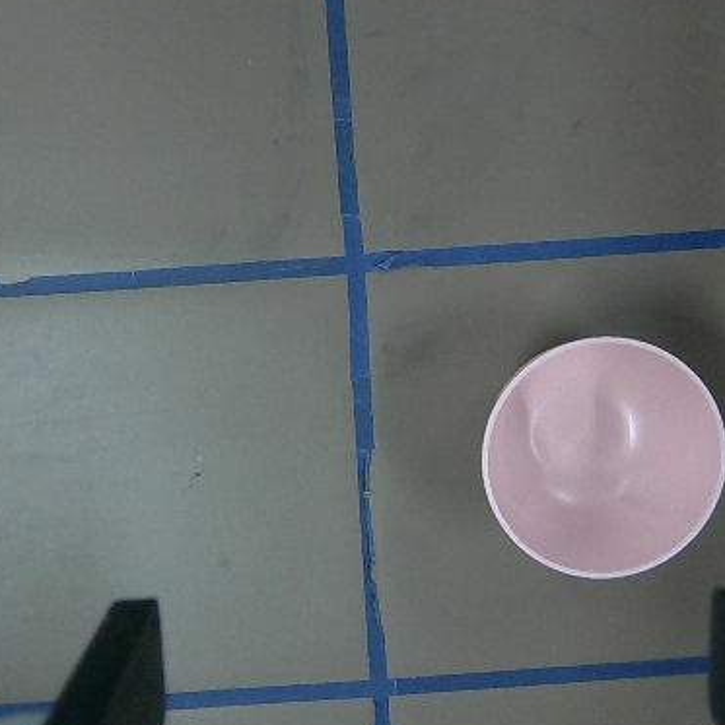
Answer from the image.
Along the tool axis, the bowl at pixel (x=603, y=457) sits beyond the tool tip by 12.4 in.
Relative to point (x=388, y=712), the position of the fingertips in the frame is higher.
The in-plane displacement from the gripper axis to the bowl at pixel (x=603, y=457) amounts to 4.4 in to the right and 2.5 in down.
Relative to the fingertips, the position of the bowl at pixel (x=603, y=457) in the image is higher.
